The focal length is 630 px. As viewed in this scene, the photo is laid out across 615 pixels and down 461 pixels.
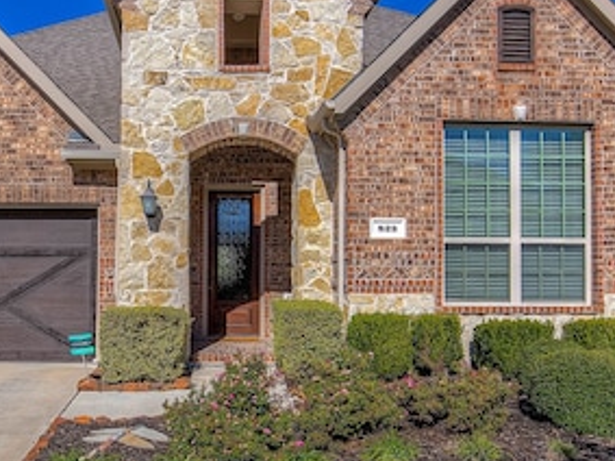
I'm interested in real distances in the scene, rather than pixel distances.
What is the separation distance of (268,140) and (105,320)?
139 inches

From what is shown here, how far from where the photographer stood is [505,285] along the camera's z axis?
9.02m

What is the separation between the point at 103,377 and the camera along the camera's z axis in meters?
7.95

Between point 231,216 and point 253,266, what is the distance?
104 cm

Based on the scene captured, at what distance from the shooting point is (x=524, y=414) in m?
6.82

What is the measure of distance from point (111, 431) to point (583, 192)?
6.97m

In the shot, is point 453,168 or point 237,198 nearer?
point 453,168

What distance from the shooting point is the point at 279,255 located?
11686 mm

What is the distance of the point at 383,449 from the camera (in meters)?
5.27

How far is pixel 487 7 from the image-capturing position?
9008mm

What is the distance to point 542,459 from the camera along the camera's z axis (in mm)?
5520

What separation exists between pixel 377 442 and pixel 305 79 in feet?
18.9

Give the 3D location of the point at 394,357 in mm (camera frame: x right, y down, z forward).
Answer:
(1024, 1556, 7956)

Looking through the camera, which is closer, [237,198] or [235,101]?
[235,101]

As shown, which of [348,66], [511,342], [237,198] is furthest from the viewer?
[237,198]

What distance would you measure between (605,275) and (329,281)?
3684mm

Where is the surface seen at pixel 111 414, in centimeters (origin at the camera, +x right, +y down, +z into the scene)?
(-213, 199, 667)

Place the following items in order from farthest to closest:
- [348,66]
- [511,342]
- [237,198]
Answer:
1. [237,198]
2. [348,66]
3. [511,342]

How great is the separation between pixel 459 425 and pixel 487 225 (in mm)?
3770

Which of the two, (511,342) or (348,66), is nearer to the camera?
(511,342)

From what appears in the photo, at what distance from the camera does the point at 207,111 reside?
30.8ft

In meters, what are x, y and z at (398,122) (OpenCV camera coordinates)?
(1.18, -1.45, 8.73)

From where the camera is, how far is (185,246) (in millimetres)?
9431
